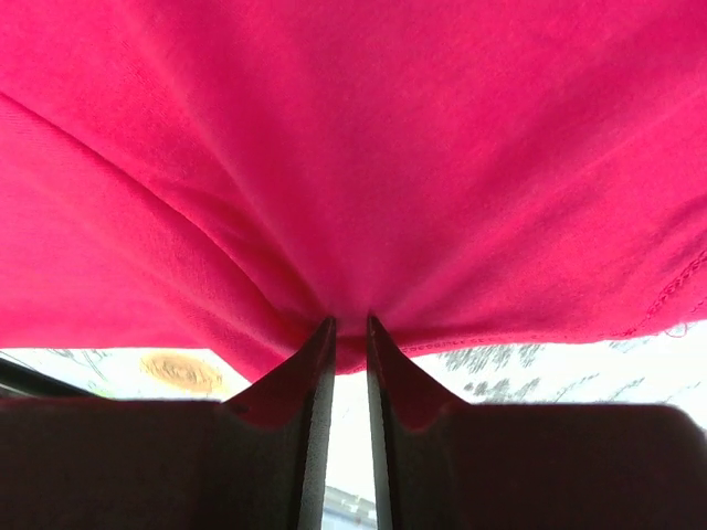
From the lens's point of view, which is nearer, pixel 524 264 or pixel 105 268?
pixel 524 264

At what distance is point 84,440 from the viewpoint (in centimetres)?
3.2

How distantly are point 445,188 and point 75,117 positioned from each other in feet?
0.318

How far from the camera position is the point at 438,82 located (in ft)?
0.318

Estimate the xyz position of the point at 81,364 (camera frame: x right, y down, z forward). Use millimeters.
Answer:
(-125, 44, 197)

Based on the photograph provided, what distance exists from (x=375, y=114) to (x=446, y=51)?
21 mm

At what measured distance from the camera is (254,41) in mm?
96

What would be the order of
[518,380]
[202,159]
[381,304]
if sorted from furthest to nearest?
[518,380] > [381,304] > [202,159]

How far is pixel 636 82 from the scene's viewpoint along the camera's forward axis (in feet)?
0.294

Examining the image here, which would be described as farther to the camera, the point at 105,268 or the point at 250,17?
the point at 105,268

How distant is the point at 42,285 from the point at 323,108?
121 millimetres

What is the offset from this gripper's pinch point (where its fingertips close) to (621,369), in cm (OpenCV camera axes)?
(9.9, 1.7, 0.8)

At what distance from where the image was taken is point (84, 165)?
4.60 inches

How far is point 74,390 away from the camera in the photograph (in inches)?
8.86

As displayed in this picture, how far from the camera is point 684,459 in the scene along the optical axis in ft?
0.101

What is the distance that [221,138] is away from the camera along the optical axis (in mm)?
112

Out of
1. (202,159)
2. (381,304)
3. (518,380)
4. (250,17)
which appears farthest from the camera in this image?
(518,380)

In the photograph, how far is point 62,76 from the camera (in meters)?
0.102

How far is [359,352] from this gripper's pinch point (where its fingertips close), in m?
0.014

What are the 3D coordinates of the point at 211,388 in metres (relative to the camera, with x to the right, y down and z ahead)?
(-0.066, 0.055, 0.202)

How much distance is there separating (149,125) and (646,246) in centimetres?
13.6

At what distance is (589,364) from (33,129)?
18.7cm

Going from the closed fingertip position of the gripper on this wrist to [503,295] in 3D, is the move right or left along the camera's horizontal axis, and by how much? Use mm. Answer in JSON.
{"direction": "right", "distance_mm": 46}

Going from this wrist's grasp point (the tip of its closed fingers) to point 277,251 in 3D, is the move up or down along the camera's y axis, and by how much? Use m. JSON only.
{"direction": "up", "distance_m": 0.025}

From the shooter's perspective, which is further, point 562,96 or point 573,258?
point 573,258

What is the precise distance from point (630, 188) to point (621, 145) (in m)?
0.013

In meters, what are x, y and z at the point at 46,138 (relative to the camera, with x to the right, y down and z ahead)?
(-0.079, -0.034, 0.111)
